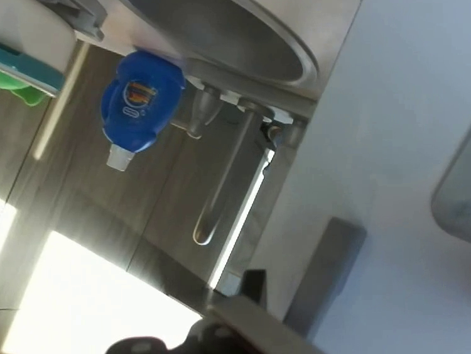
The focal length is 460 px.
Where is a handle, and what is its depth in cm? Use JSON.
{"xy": [327, 276], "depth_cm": 15.1}
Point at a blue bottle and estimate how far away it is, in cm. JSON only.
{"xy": [142, 99], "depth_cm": 49.6}
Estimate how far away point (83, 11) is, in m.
0.397
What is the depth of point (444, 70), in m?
0.165
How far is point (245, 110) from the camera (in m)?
0.475
